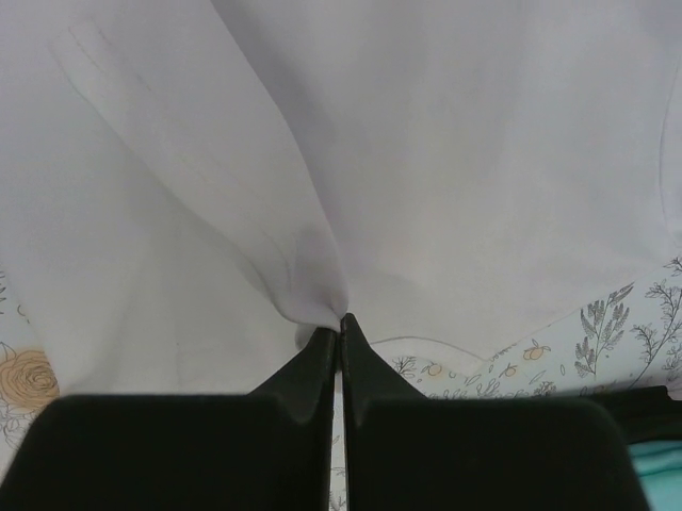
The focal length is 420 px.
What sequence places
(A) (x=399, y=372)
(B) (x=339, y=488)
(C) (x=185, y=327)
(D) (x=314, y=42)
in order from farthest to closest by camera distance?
(B) (x=339, y=488), (C) (x=185, y=327), (D) (x=314, y=42), (A) (x=399, y=372)

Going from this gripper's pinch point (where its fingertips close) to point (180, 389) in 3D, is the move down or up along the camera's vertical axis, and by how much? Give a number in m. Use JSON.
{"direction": "down", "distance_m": 0.053}

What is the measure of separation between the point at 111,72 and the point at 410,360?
208 millimetres

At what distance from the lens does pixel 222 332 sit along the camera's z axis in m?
0.22

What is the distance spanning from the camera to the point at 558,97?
0.19 meters

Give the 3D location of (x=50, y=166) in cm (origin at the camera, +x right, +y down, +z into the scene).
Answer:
(-12.0, -3.9, 17.1)

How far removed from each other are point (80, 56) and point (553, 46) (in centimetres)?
19.4

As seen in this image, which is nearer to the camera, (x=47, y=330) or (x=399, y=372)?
(x=399, y=372)

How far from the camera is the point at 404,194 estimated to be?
7.97 inches

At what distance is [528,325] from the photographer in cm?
25.5

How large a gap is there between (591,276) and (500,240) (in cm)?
7.2

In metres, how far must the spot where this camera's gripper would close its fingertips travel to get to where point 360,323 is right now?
0.09

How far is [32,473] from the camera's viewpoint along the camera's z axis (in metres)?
0.03

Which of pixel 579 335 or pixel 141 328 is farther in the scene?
pixel 579 335

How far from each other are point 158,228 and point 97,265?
0.111ft

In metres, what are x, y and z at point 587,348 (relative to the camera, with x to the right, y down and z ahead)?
(0.164, 0.059, 0.277)

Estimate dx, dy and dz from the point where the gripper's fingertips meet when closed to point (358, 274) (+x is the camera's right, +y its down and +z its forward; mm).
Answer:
(10, -12, 69)

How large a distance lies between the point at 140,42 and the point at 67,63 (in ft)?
0.10

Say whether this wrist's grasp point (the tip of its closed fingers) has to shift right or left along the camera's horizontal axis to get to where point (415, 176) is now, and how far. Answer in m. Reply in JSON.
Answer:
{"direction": "right", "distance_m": 0.036}

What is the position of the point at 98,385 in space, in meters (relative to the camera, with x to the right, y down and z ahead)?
(-0.130, 0.067, 0.222)

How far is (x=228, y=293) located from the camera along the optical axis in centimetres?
20.9

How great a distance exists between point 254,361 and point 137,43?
0.16m

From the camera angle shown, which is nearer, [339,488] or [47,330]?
[47,330]

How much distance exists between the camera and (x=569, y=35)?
18.1 cm

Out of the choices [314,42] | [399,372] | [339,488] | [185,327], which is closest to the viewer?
[399,372]

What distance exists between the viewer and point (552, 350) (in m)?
0.27

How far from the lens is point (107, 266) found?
0.19 m
